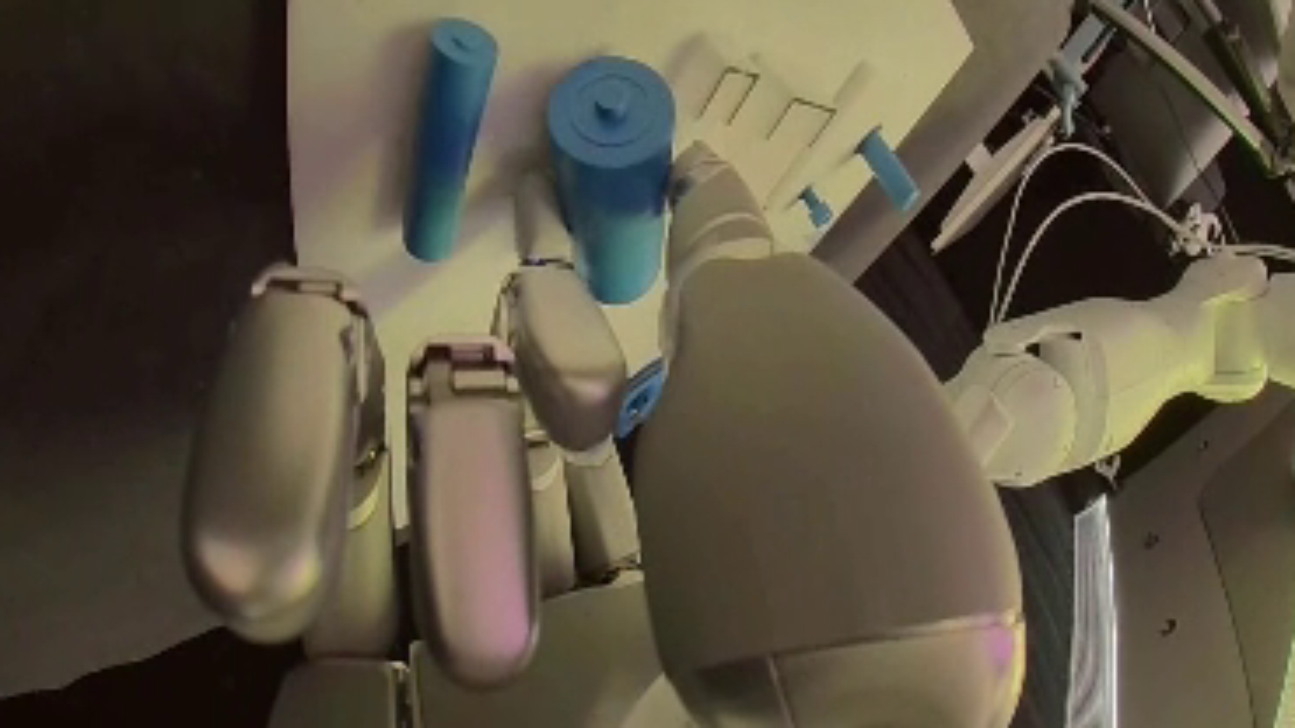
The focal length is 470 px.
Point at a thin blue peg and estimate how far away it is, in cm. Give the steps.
Location: (446, 131)
Edges: (429, 261), (466, 23)
Size in the image = sqrt((466 - 429)**2 + (261 - 23)**2) = 241 px
True size ~ 5.0 cm
Distance = focal length * true size / size in the image = 470 * 5.0 / 241 = 9.8 cm
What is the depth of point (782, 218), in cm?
27.6
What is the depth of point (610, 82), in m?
0.114
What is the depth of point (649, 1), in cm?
11.5
